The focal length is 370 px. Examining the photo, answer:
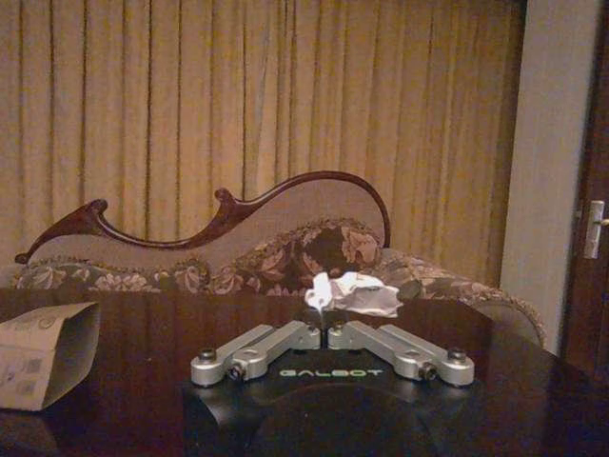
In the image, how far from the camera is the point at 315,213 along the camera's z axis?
1.685 m

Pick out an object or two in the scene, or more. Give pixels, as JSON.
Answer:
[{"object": "wrapper", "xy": [349, 294]}]

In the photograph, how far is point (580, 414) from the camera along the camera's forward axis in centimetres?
30.9

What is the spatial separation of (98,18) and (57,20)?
8.42 inches

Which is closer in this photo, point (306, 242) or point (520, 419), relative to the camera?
point (520, 419)

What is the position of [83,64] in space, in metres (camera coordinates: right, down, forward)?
(-1.216, -0.932, 2.058)

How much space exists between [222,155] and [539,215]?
1701 mm

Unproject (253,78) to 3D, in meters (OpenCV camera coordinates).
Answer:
(-0.278, -0.893, 2.171)

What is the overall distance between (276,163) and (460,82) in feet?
4.180

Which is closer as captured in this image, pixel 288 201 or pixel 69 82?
pixel 288 201

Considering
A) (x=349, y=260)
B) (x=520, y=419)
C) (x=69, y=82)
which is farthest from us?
(x=69, y=82)

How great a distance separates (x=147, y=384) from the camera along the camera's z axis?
31.8 cm

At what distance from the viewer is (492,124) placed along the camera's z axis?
2403 mm

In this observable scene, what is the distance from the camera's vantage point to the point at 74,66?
205.4cm

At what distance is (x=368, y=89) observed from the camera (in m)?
2.269

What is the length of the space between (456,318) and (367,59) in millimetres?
2072

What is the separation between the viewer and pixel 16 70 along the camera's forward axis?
202.5cm

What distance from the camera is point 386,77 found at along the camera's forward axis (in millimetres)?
2271
